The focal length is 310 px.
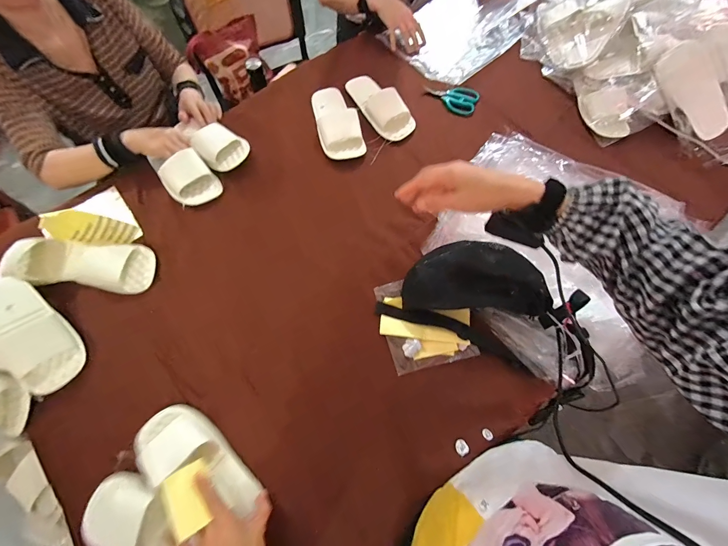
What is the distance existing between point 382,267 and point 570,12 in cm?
86.1

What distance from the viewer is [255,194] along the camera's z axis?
74.0 centimetres

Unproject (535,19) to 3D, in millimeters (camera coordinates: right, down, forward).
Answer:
(498, -738, 907)

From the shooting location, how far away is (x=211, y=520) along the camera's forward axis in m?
0.45

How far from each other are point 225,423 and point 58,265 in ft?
1.53

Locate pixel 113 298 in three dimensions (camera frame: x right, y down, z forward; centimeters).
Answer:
(-49.6, 5.1, 61.7)

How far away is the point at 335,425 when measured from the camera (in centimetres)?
58.0

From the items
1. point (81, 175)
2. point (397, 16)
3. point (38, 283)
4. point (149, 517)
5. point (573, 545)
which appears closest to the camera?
point (573, 545)

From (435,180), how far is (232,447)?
531mm

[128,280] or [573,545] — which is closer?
[573,545]

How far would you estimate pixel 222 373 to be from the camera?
1.896 feet

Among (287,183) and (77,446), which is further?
(287,183)

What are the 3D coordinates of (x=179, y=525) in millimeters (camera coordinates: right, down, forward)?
(-254, 350, 431)

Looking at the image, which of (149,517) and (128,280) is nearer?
(149,517)

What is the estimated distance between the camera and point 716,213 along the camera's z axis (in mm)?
751

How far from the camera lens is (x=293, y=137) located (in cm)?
77.4

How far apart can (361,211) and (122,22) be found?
0.75m

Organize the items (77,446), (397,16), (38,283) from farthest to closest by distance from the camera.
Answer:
(397,16), (38,283), (77,446)

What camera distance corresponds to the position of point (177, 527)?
1.409 ft

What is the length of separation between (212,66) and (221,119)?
0.53m

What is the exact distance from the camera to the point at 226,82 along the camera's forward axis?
1.18 m

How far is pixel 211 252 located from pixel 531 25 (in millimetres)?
1057

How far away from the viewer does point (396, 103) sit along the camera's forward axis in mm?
776
